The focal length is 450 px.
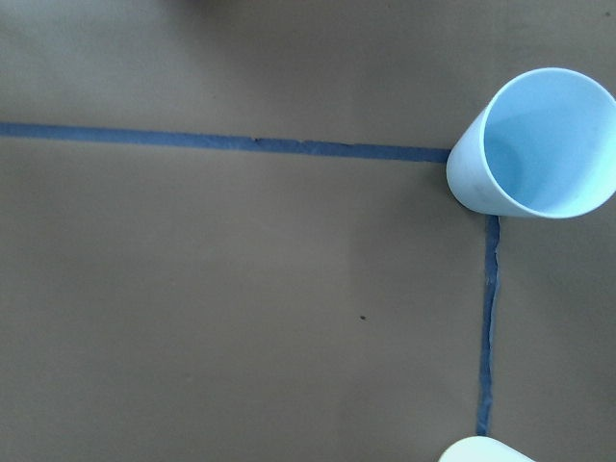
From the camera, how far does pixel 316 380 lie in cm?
29.2

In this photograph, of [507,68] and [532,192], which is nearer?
[532,192]

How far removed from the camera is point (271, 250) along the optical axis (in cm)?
29.5

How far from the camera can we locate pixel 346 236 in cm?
29.7

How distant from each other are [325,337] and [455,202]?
0.125m

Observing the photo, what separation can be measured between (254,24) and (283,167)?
100 mm

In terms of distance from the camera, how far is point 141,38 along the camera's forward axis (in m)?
0.300

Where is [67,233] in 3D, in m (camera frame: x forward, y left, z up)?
(0.291, 0.156, 0.000)

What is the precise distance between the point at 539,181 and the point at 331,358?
175 mm

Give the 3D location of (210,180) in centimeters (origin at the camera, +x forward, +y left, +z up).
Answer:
(29.6, 6.5, 3.5)

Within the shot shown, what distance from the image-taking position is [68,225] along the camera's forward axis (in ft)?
0.955

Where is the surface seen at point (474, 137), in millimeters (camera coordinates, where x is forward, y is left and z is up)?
(242, -89, 52)

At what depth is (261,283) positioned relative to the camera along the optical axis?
294mm

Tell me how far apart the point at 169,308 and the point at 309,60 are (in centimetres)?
18.9

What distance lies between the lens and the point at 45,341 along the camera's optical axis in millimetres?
286

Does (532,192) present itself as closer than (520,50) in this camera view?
Yes

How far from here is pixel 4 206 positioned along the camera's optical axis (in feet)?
0.953

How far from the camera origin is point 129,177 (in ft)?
0.965

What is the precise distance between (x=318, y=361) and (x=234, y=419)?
6.5cm

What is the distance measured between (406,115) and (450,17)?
0.250 ft
